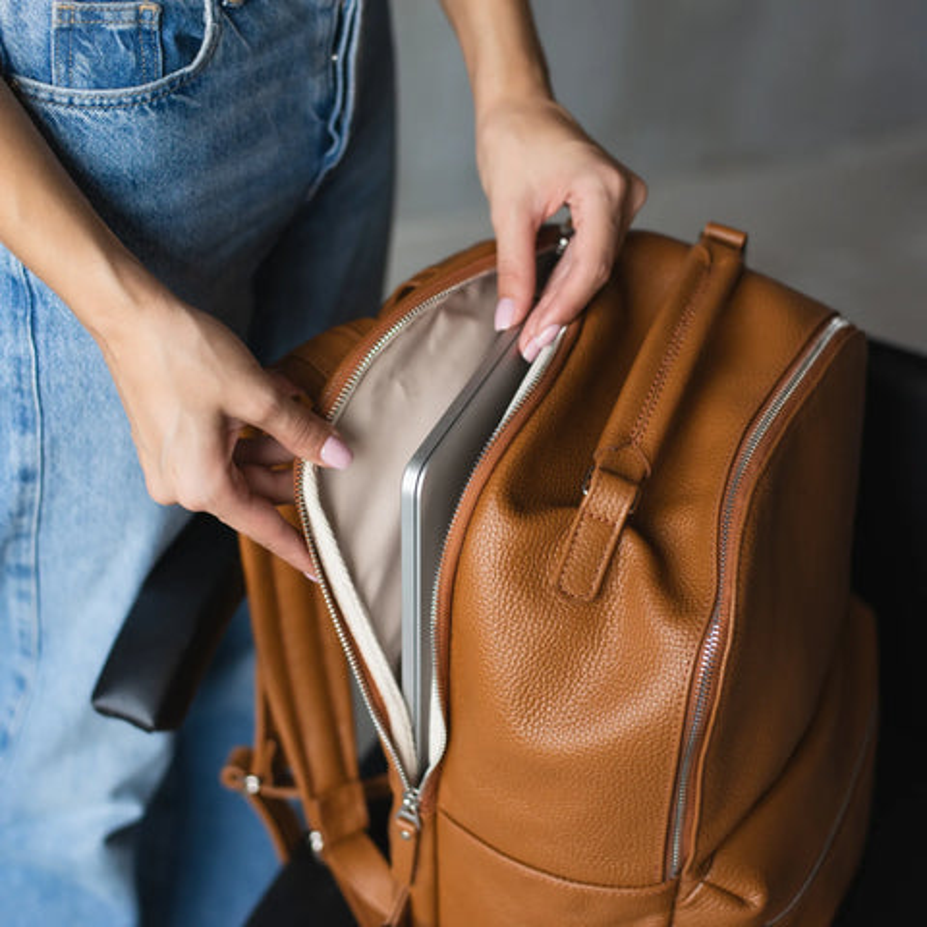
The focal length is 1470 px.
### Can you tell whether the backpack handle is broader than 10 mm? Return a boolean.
true

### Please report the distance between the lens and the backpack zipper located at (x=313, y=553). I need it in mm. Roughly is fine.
666 mm

